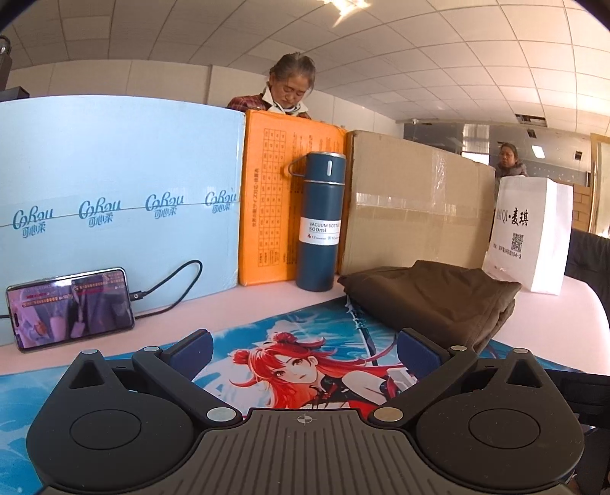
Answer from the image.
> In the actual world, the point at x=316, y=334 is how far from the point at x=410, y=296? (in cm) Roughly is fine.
That's roughly 14 cm.
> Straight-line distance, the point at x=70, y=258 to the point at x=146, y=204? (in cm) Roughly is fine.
That's roughly 12 cm.
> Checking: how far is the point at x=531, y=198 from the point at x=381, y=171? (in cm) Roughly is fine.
38 cm
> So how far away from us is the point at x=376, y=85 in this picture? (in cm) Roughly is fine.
Approximately 374 cm.
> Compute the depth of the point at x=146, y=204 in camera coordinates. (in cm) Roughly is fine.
Approximately 30 cm.
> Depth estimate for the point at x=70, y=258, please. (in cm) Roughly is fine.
Somewhere near 24 cm.
